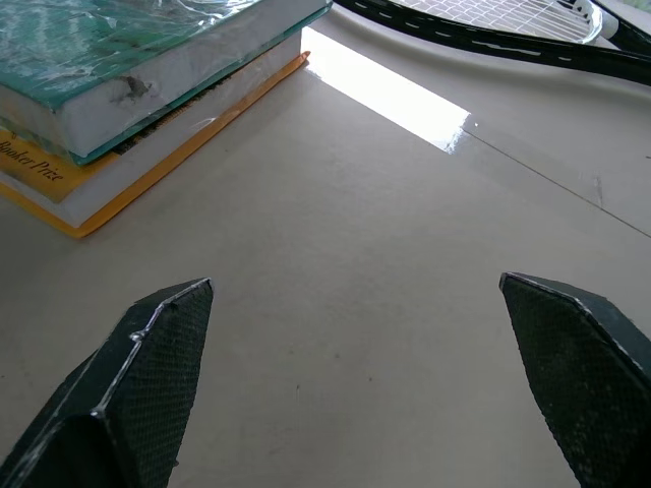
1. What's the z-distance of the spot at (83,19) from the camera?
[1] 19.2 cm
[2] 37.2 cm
1
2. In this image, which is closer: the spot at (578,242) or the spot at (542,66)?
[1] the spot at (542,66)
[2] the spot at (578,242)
2
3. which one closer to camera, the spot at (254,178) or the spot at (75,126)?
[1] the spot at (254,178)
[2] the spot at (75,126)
2
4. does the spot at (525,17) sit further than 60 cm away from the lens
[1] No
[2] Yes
1
